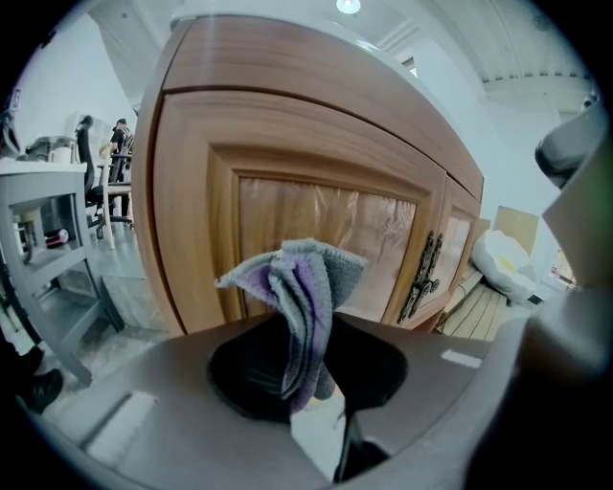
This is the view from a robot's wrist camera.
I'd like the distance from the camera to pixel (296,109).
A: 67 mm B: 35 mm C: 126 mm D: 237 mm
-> A: 67 mm
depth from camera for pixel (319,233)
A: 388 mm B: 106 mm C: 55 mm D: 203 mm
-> B: 106 mm
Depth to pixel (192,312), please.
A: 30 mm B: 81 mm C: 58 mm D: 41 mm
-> B: 81 mm
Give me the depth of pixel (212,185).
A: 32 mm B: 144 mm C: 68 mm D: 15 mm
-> C: 68 mm
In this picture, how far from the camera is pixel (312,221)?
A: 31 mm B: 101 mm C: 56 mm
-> B: 101 mm
